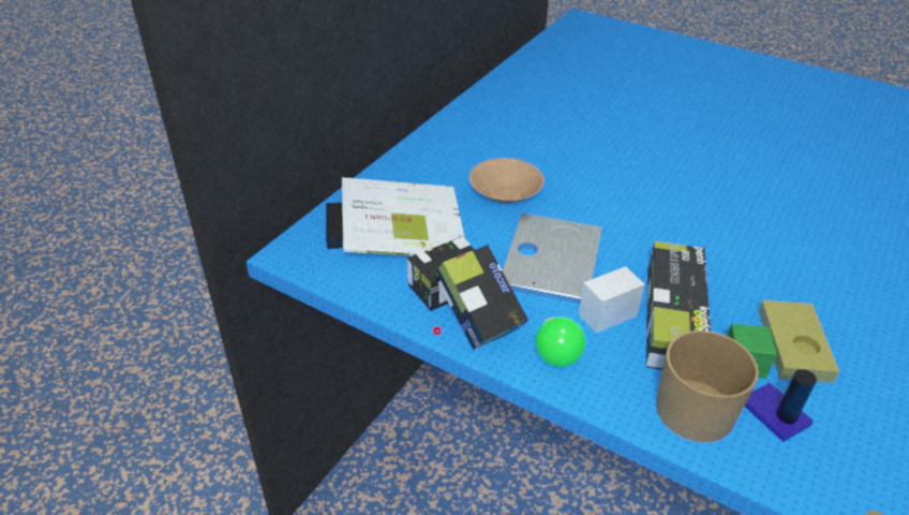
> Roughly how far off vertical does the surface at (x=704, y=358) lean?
3°
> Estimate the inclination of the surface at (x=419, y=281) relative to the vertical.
1°
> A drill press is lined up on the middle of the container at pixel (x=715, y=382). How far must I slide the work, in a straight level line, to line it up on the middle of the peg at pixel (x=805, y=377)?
9.4 cm
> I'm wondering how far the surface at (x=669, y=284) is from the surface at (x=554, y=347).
17.8 cm
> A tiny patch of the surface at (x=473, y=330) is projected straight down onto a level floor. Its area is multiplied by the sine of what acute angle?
2°
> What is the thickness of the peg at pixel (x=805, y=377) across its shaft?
2.2 cm
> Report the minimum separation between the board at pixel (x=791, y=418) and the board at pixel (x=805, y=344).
2.1 cm
